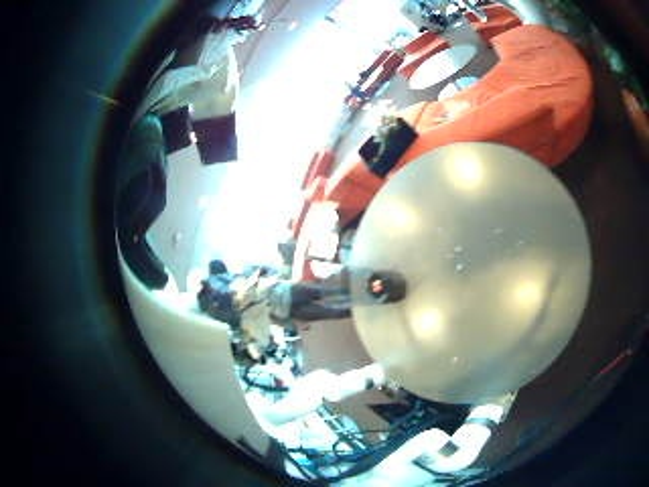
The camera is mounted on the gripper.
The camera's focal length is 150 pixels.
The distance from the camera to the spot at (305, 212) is 3.77 m.
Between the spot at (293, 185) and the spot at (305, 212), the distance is 1.48 m.
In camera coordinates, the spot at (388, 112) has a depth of 0.97 m.
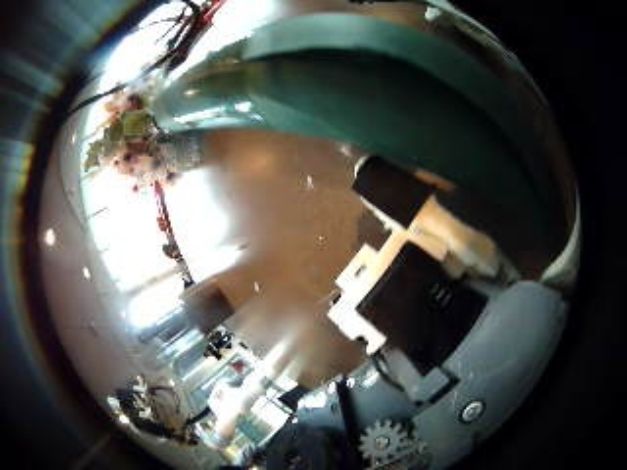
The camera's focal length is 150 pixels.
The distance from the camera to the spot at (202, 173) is 0.15 m.
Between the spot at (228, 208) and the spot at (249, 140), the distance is 0.07 m.
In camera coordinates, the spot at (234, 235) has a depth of 0.15 m.
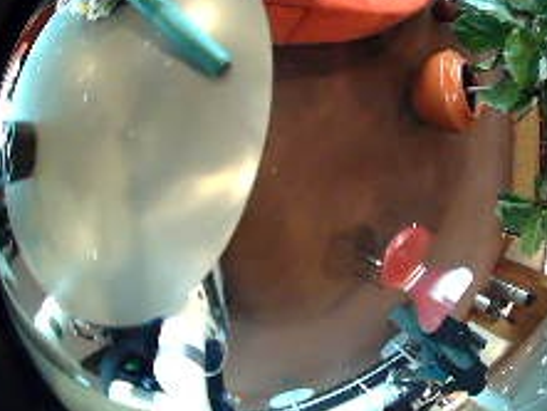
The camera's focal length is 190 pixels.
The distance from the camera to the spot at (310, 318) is 1.49 m.
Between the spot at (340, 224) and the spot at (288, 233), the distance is 0.39 m.
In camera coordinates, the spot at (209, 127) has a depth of 0.27 m.
